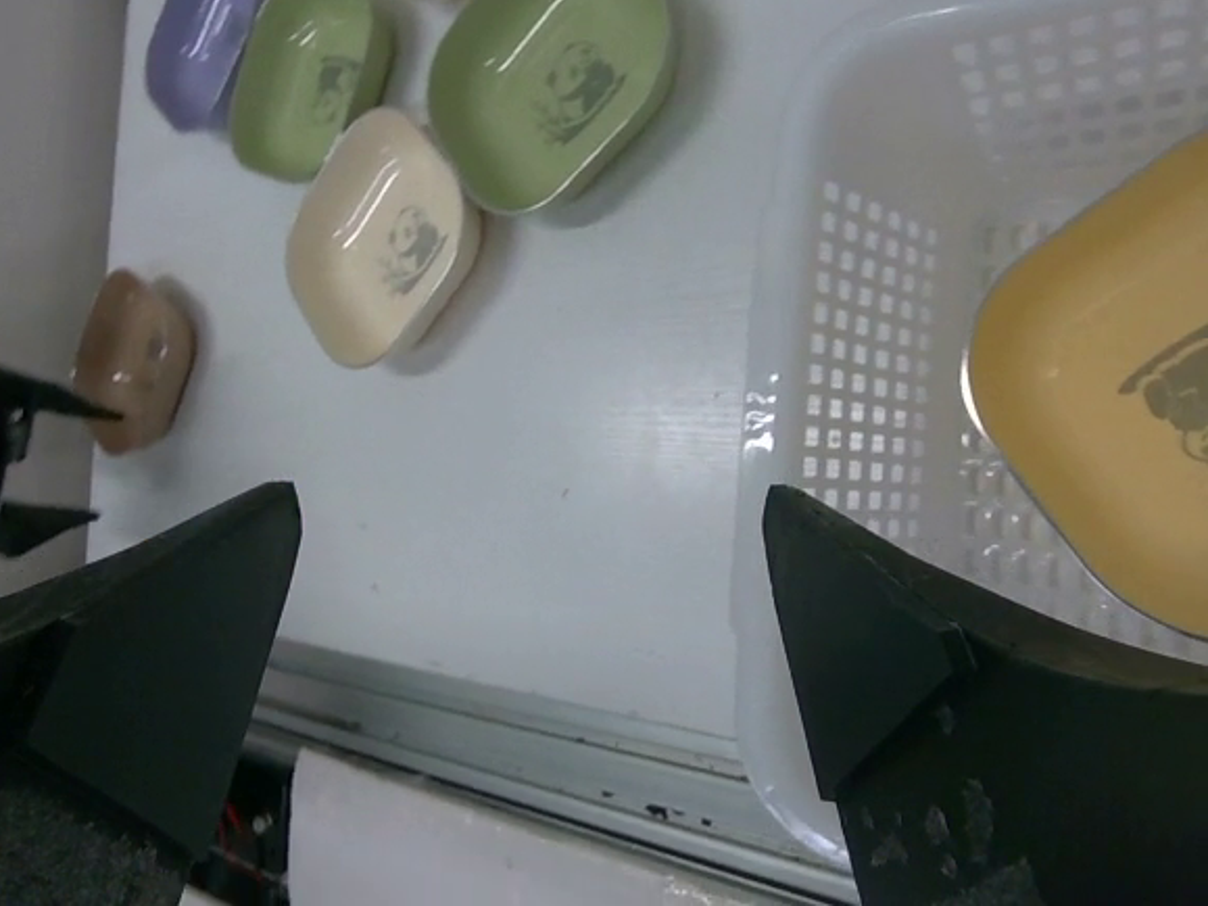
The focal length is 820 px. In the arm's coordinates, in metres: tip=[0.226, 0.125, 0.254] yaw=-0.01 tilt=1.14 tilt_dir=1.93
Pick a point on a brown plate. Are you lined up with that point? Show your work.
Brown plate: pixel (1090, 343)
Where the gripper would land if it went straight down: (908, 513)
Gap right in the image ≈ 0.071 m
Gap up in the image ≈ 0.056 m
Image right, in the arm's axes = (cos(yaw), sin(yaw)) = (cos(-0.01), sin(-0.01)) = (1.000, -0.010)
Image up, in the arm's axes = (-sin(yaw), cos(yaw)) = (0.010, 1.000)
Move = gap right · image right + gap up · image up = 0.071 · (1.000, -0.010) + 0.056 · (0.010, 1.000) = (0.072, 0.055) m
Target = tip + move = (0.226, 0.125) + (0.072, 0.055) = (0.298, 0.180) m
Distance to move = √(0.072² + 0.055²) = 0.091 m
Lined up (within 0.02 m)? 0.091 ≥ 0.02, so no
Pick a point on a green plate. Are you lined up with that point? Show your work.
Green plate: pixel (556, 61)
Where the gripper would land if it went straight down: (908, 513)
Gap right in the image ≈ -0.175 m
Gap up in the image ≈ 0.257 m
Image right, in the arm's axes = (cos(yaw), sin(yaw)) = (cos(-0.01), sin(-0.01)) = (1.000, -0.010)
Image up, in the arm's axes = (-sin(yaw), cos(yaw)) = (0.010, 1.000)
Move = gap right · image right + gap up · image up = -0.175 · (1.000, -0.010) + 0.257 · (0.010, 1.000) = (-0.172, 0.259) m
Target = tip + move = (0.226, 0.125) + (-0.172, 0.259) = (0.054, 0.384) m
Distance to move = √((-0.172)² + 0.259²) = 0.311 m
Lined up (within 0.02 m)? 0.311 ≥ 0.02, so no
